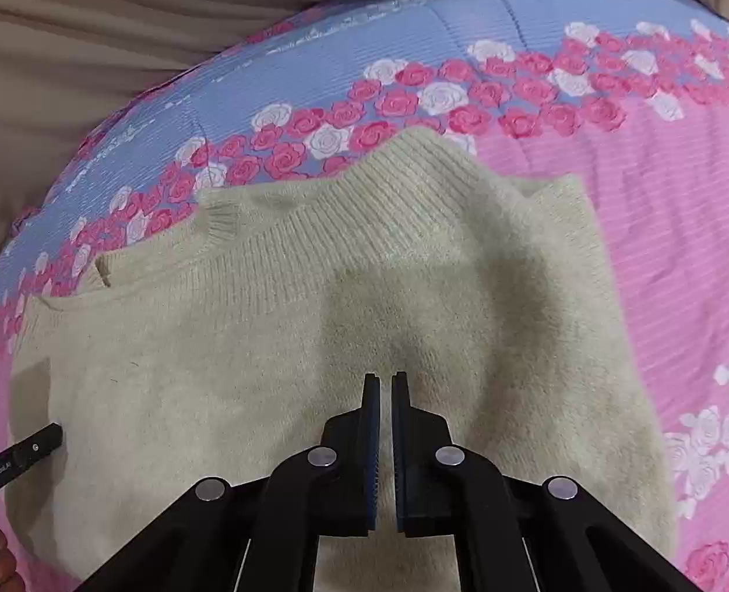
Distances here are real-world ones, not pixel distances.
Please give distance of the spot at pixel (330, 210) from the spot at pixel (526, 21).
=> 10.9 inches
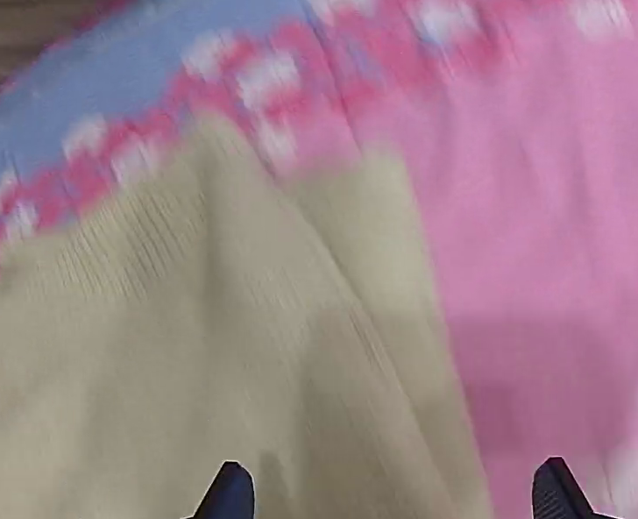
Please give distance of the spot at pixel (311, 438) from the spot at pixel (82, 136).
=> 11.9 inches
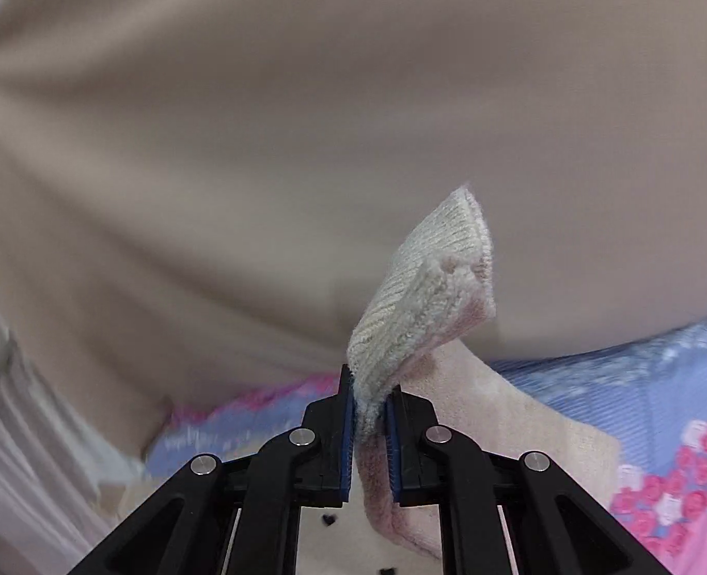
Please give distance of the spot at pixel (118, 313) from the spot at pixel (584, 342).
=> 26.2 inches
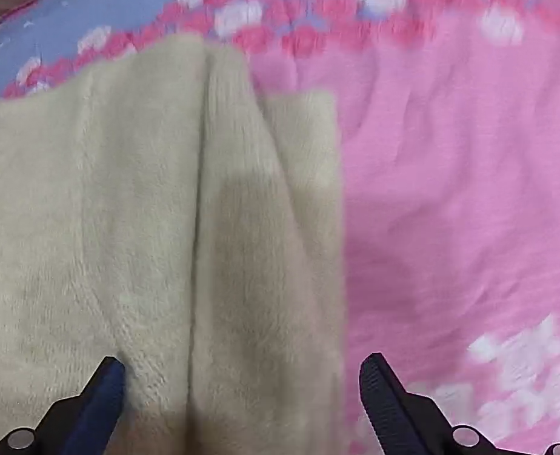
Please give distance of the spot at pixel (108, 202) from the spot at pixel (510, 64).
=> 9.6 inches
